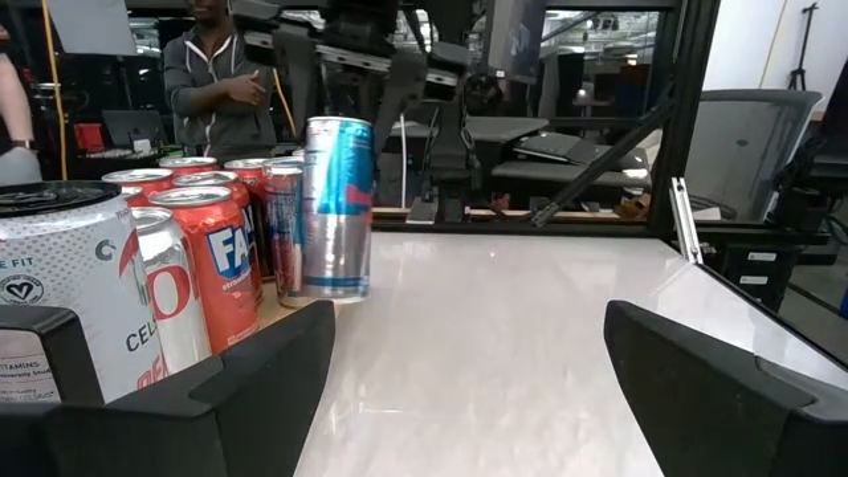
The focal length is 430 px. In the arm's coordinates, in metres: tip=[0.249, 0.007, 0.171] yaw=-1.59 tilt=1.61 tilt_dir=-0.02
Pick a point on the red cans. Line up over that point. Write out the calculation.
Red cans: at (221, 260)
Where the gripper would land: below the image
Error right in the image ≈ -0.153 m
Error up in the image ≈ 0.180 m
Image right, in the arm's axes = (cos(yaw), sin(yaw)) = (cos(-1.59), sin(-1.59)) = (-0.019, -1.000)
Image up, in the arm's axes = (-sin(yaw), cos(yaw)) = (1.000, -0.019)
Move = error right × image right + error up × image up = -0.153 × (-0.019, -1.000) + 0.180 × (1.000, -0.019) = (0.183, 0.150) m
Goal = tip + move = (0.249, 0.007) + (0.183, 0.150) = (0.432, 0.157) m
Length of the move = √(0.183² + 0.150²) = 0.237 m
Lined up before moving (within 0.02 m)? 0.237 ≥ 0.02, so no
